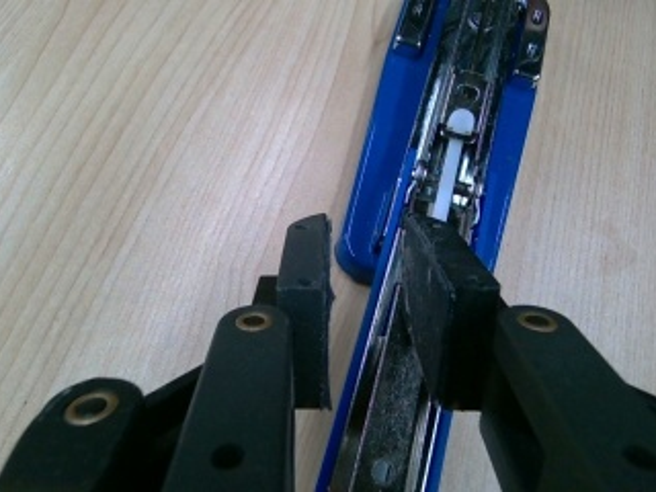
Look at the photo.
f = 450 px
From where this photo was taken, how far away is pixel 419,208? Report lengths in mm.
roughly 122 millimetres

Pick the nearer of pixel 255,154 and pixel 181,388.
pixel 181,388

Pixel 218,25 vs pixel 152,320, which is nearer the lens?
pixel 152,320

